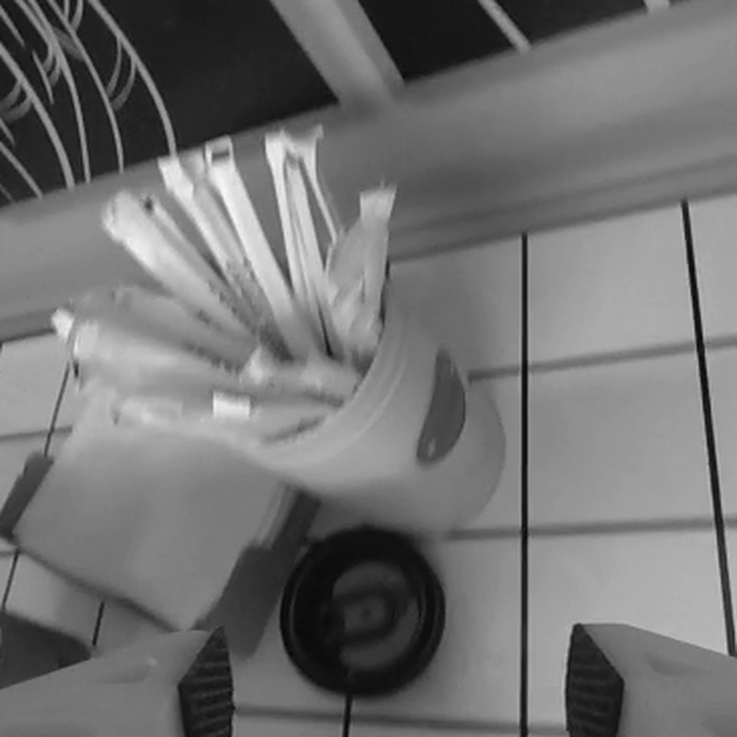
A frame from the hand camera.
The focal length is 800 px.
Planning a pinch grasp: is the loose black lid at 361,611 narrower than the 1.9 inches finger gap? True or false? False.
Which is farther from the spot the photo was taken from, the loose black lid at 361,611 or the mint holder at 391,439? The loose black lid.
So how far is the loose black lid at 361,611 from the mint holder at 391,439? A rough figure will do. About 5 inches.
